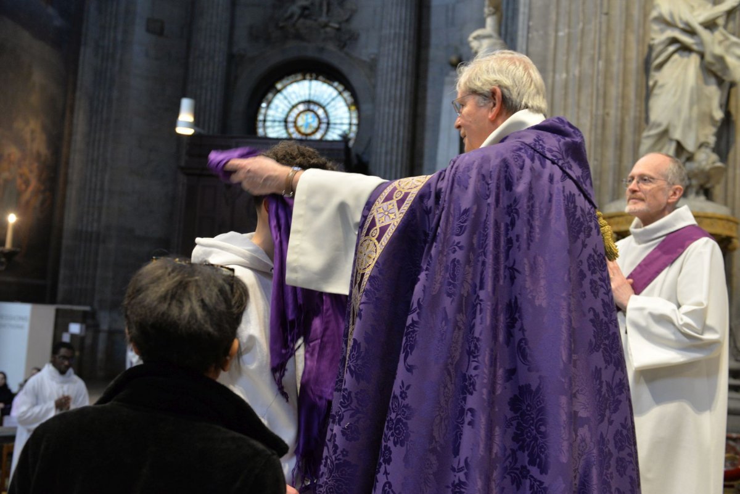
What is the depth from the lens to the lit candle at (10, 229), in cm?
769.9
